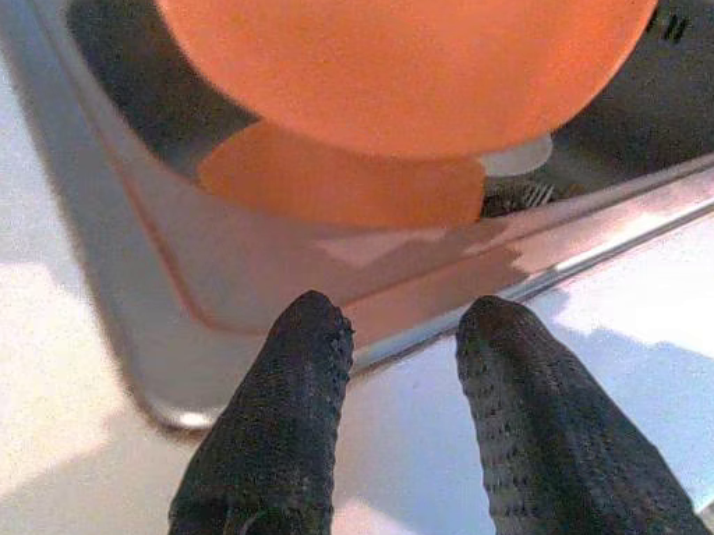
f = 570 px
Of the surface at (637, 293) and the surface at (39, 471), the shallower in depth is the surface at (39, 471).
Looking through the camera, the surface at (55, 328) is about 15 cm away.
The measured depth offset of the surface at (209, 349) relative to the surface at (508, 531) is 7 cm.
